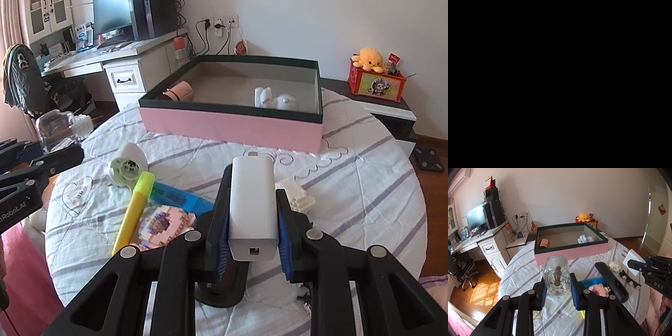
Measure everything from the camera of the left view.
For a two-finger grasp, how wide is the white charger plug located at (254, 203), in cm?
roughly 2.2 centimeters

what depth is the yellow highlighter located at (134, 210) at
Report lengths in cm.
roughly 18.4 centimeters

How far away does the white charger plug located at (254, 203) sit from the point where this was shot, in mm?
roughly 99 millimeters

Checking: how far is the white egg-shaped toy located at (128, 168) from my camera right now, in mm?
roughly 227 millimeters

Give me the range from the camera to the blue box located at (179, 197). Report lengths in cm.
roughly 21.5 centimeters

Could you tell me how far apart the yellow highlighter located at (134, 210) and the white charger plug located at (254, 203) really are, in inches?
roughly 5.9 inches

